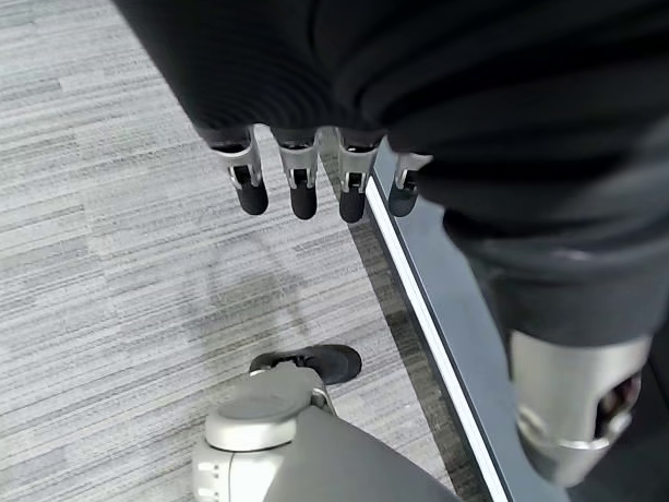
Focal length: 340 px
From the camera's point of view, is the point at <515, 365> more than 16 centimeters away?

No

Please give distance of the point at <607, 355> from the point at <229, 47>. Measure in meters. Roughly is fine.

0.10 meters

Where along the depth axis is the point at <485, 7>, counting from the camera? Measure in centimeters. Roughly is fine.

5 centimeters

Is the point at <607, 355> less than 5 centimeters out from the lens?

No

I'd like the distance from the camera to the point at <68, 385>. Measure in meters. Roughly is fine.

0.55 meters

